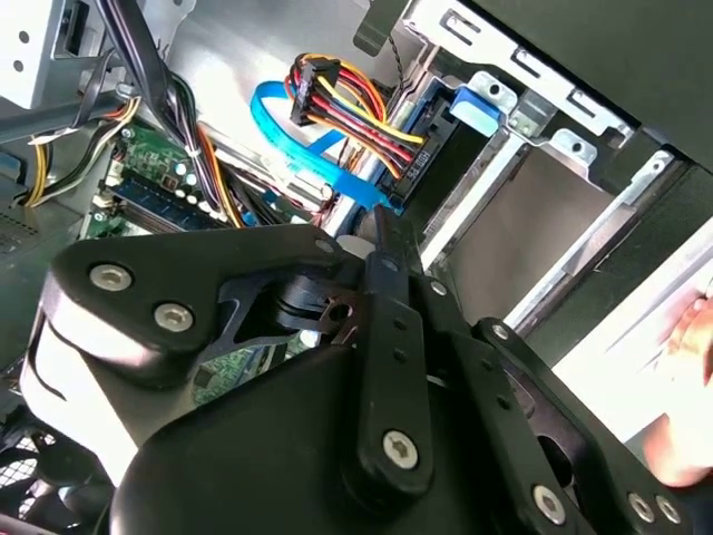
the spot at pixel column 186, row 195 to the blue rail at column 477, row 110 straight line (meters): 0.233
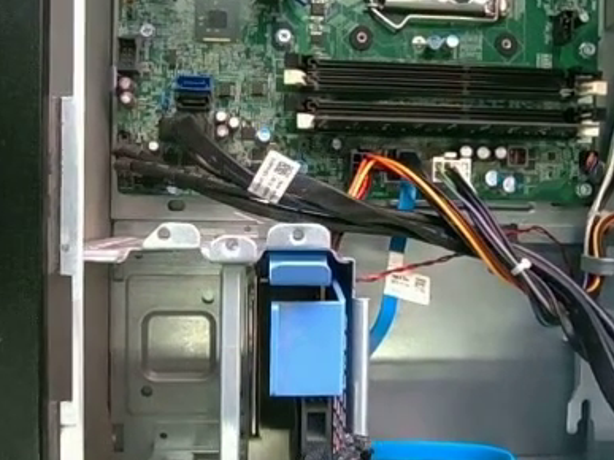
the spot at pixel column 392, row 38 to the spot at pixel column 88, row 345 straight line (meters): 0.205
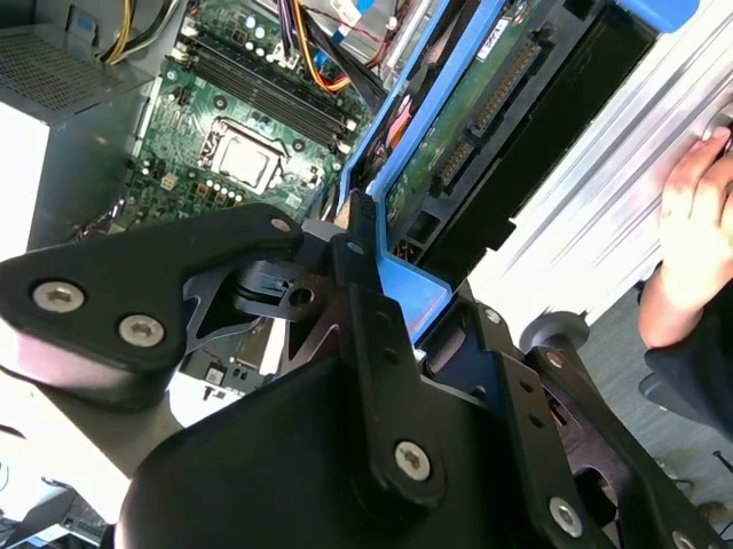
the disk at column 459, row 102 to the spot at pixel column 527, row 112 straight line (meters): 0.021
